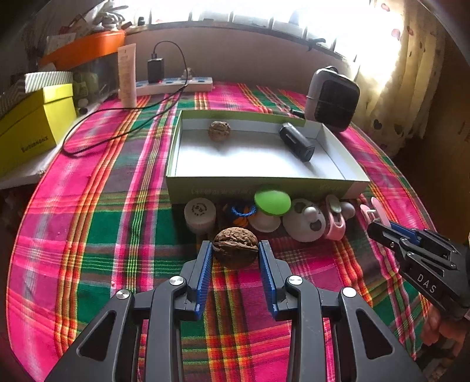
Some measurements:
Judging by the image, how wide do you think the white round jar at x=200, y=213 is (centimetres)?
3cm
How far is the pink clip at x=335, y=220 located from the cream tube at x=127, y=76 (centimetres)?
42cm
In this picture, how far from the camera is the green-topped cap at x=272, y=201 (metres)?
0.15m
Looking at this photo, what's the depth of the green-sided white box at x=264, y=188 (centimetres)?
16cm
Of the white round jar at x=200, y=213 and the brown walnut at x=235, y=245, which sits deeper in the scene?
The white round jar
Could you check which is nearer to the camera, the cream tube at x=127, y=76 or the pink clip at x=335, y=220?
The pink clip
